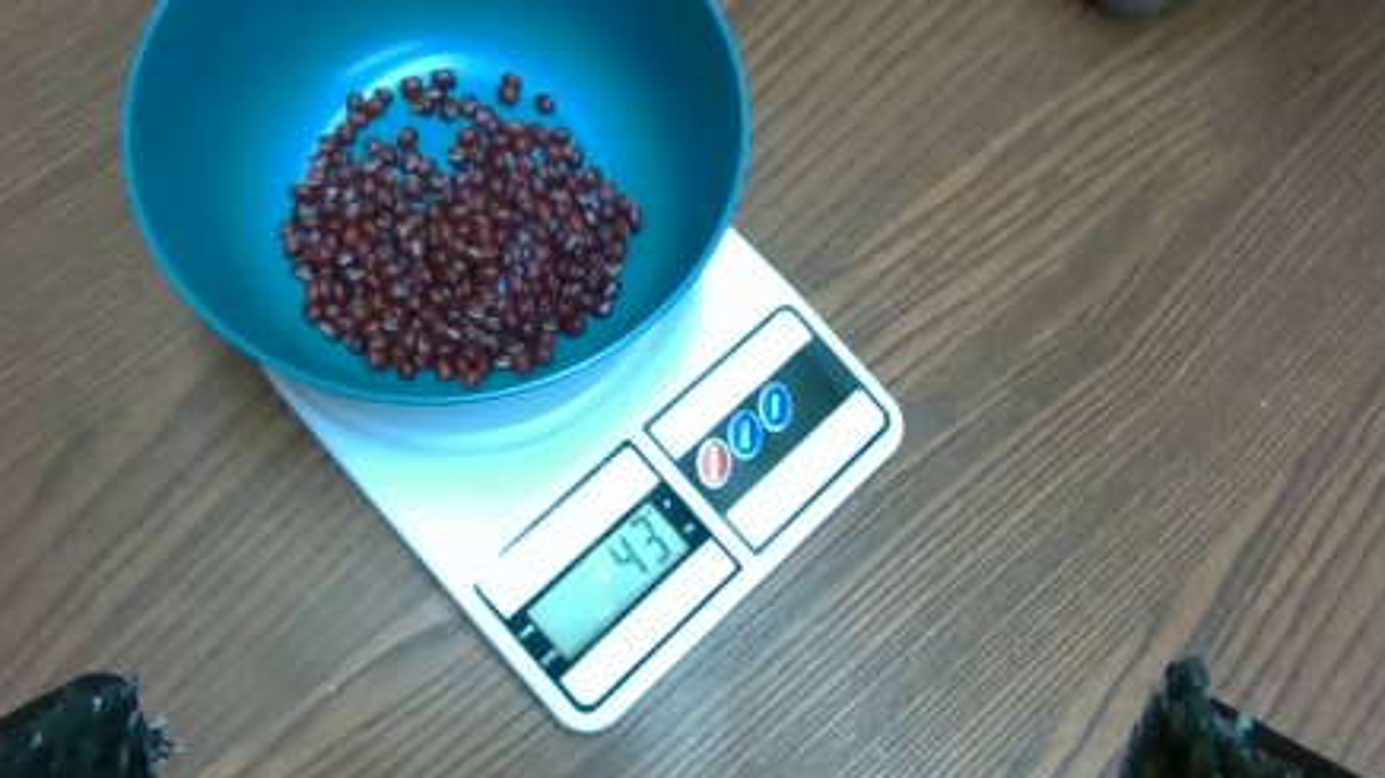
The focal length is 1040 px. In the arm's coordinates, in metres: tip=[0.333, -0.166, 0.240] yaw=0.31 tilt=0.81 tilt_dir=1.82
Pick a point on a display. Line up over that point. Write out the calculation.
Display: at (627, 560)
Where the gripper would land: (596, 742)
Gap right in the image ≈ 0.008 m
Gap up in the image ≈ 0.054 m
Image right, in the arm's axes = (cos(yaw), sin(yaw)) = (cos(0.31), sin(0.31)) = (0.952, 0.305)
Image up, in the arm's axes = (-sin(yaw), cos(yaw)) = (-0.305, 0.952)
Move = gap right × image right + gap up × image up = 0.008 × (0.952, 0.305) + 0.054 × (-0.305, 0.952) = (-0.009, 0.054) m
New position = tip + move = (0.333, -0.166) + (-0.009, 0.054) = (0.324, -0.112) m
Length of the move = √((-0.009)² + 0.054²) = 0.055 m
Lined up before moving (within 0.02 m)? 0.055 ≥ 0.02, so no
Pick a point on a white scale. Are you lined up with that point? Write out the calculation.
White scale: at (817, 458)
Where the gripper would land: (596, 742)
Gap right in the image ≈ 0.071 m
Gap up in the image ≈ 0.090 m
Image right, in the arm's axes = (cos(yaw), sin(yaw)) = (cos(0.31), sin(0.31)) = (0.952, 0.305)
Image up, in the arm's axes = (-sin(yaw), cos(yaw)) = (-0.305, 0.952)
Move = gap right × image right + gap up × image up = 0.071 × (0.952, 0.305) + 0.090 × (-0.305, 0.952) = (0.040, 0.107) m
New position = tip + move = (0.333, -0.166) + (0.040, 0.107) = (0.373, -0.059) m
Length of the move = √(0.040² + 0.107²) = 0.114 m
Lined up (within 0.02 m)? 0.114 ≥ 0.02, so no
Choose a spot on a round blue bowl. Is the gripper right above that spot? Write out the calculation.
Round blue bowl: at (239, 17)
Where the gripper would land: (596, 742)
Gap right in the image ≈ -0.113 m
Gap up in the image ≈ 0.199 m
Image right, in the arm's axes = (cos(yaw), sin(yaw)) = (cos(0.31), sin(0.31)) = (0.952, 0.305)
Image up, in the arm's axes = (-sin(yaw), cos(yaw)) = (-0.305, 0.952)
Move = gap right × image right + gap up × image up = -0.113 × (0.952, 0.305) + 0.199 × (-0.305, 0.952) = (-0.168, 0.155) m
New position = tip + move = (0.333, -0.166) + (-0.168, 0.155) = (0.165, -0.011) m
Length of the move = √((-0.168)² + 0.155²) = 0.229 m
Lined up (within 0.02 m)? 0.229 ≥ 0.02, so no
